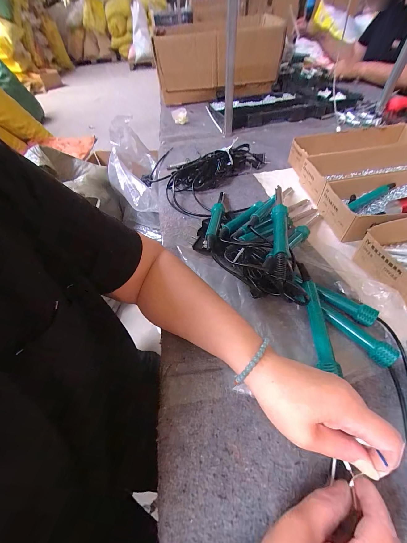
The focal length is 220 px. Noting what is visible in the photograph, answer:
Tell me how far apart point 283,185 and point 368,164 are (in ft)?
0.676

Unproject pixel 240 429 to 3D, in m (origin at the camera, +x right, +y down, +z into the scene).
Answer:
(0.038, 0.162, 0.227)

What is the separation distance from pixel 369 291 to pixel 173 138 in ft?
2.362

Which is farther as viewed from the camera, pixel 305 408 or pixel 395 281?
pixel 395 281

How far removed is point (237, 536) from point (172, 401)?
0.379ft

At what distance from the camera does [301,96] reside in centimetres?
80.1

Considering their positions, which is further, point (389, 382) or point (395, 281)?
point (395, 281)

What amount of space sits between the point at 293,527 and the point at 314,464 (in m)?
0.069

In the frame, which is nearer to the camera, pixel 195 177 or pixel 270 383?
pixel 270 383

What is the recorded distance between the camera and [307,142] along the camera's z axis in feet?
1.806

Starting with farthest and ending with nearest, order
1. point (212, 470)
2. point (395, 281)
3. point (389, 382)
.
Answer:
point (395, 281), point (389, 382), point (212, 470)

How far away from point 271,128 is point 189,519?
886mm

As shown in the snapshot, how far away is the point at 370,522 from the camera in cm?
14.7

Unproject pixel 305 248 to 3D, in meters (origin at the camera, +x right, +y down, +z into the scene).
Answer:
(0.163, -0.036, 0.353)

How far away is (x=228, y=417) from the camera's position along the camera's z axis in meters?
0.235

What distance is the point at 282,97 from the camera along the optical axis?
87.7cm

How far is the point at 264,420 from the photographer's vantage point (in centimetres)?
23.1

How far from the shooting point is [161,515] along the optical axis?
7.58 inches

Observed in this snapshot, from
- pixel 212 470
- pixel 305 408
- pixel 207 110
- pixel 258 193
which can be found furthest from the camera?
pixel 207 110

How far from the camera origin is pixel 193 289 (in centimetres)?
27.2

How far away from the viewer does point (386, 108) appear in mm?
689

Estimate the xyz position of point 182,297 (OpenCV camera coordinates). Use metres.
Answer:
(-0.024, 0.031, 0.264)

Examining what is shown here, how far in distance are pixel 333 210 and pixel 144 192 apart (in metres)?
0.425
